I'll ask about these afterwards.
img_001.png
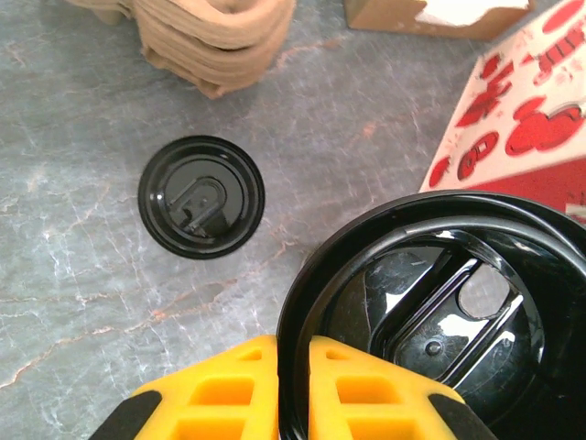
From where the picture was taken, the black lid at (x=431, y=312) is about 0.11 meters away.
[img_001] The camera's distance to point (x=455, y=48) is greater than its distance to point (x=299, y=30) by 0.06 meters.
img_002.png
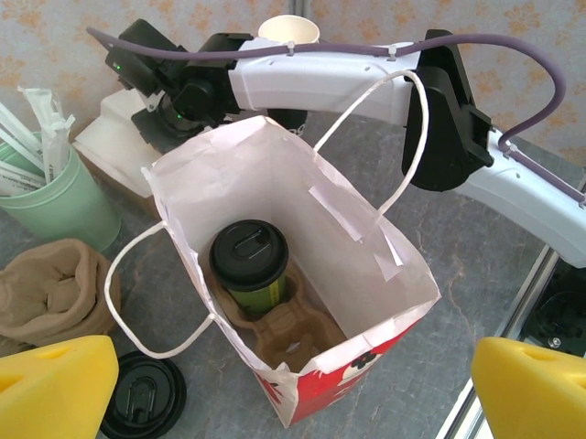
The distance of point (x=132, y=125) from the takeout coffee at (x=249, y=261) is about 0.39 meters.
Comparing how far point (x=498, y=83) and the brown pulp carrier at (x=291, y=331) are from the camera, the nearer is the brown pulp carrier at (x=291, y=331).
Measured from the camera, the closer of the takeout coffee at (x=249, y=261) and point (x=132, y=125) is the takeout coffee at (x=249, y=261).
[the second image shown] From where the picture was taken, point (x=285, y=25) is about 0.53 meters away.
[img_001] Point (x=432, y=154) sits 0.40 meters from the camera.
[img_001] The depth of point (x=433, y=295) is 0.11 meters.
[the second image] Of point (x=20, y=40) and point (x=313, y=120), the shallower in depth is point (x=20, y=40).
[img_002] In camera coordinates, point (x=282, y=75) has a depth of 0.34 meters.
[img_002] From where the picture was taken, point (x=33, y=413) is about 0.07 meters away.
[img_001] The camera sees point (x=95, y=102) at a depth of 0.30 meters.
